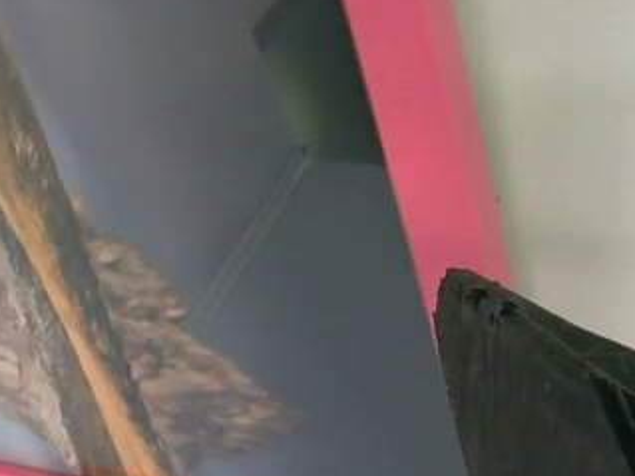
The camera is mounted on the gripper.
- Farther one, the spot at pixel (522, 311) or the spot at pixel (148, 0)?
- The spot at pixel (148, 0).
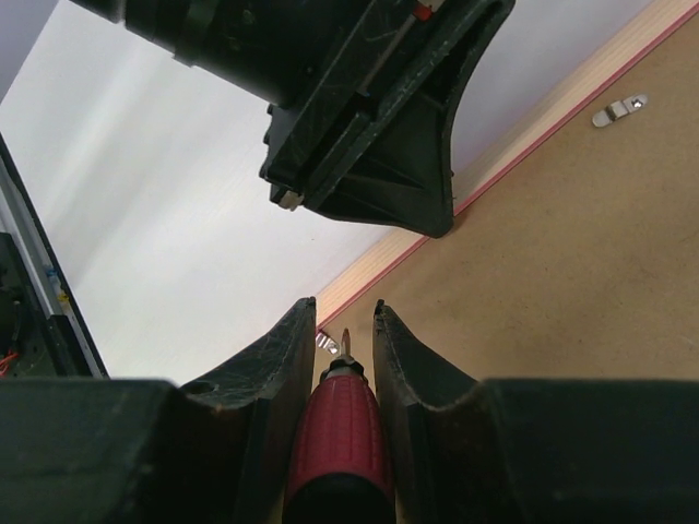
- Farther one, the spot at pixel (380, 409) or the spot at pixel (129, 90)?
- The spot at pixel (129, 90).
